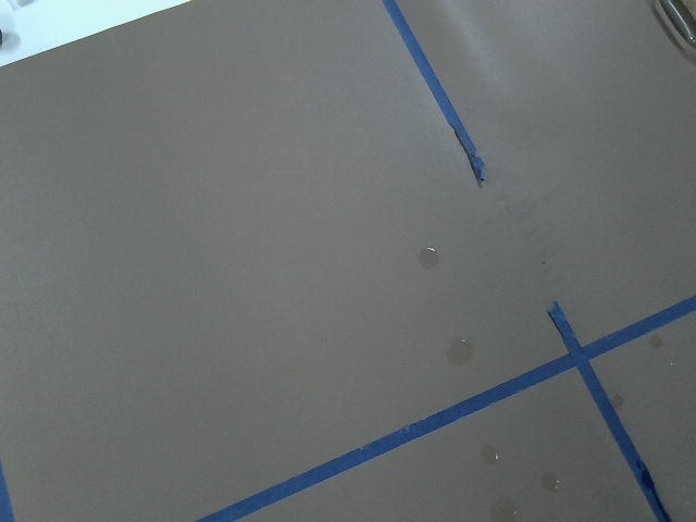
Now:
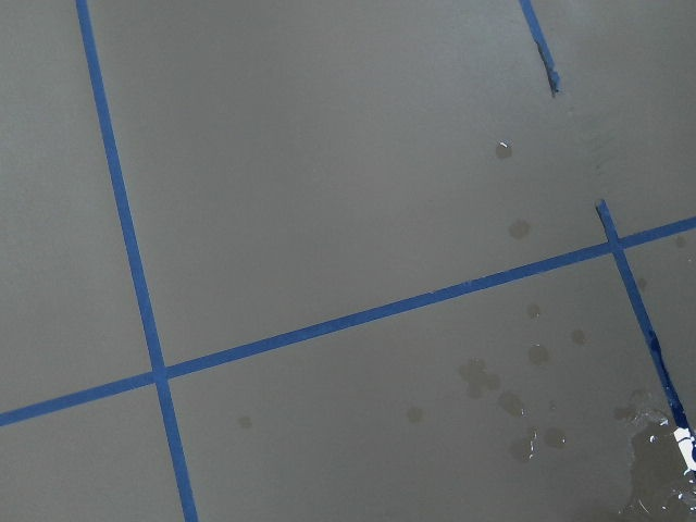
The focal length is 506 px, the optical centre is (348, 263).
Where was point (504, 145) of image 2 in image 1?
[429, 249]
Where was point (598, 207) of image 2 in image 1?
[551, 311]
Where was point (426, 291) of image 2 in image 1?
[355, 447]
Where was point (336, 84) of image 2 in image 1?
[224, 202]
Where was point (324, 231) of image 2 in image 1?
[222, 384]
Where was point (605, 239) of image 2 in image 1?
[565, 351]
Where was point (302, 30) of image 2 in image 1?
[181, 145]
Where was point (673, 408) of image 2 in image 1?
out of view
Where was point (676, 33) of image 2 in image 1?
[611, 95]
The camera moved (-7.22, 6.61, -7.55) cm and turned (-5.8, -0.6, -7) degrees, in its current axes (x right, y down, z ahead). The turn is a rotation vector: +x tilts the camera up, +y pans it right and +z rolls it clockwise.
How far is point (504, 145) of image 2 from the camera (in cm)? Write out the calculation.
Same point in image 1: (429, 249)
Lens distortion: small
Without the rotation = (429, 249) rotated by (5.8, 0.6, 7) degrees = (439, 208)
Shift in x = 439 - 504 = -65 px
Pixels from centre = 439 - 348 = 91 px
Depth = (focal length * move right - pixels from centre * move ahead) / shift = (506 * (-7.22) - 91 * (-7.55)) / (-65) = (-3653.32 - (-687.05)) / (-65) = -2966.27 / (-65) = 45.6 cm
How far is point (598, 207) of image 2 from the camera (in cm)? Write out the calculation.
Same point in image 1: (551, 311)
Lens distortion: small
Without the rotation = (551, 311) rotated by (5.8, 0.6, 7) degrees = (552, 284)
Shift in y = 284 - 207 = 77 px
Pixels from centre = 284 - 263 = 21 px
Depth = (focal length * move down - pixels from centre * move ahead) / shift = (506 * 6.61 - 21 * (-7.55)) / 77 = (3344.66 - (-158.55)) / 77 = 3503.21 / 77 = 45.5 cm
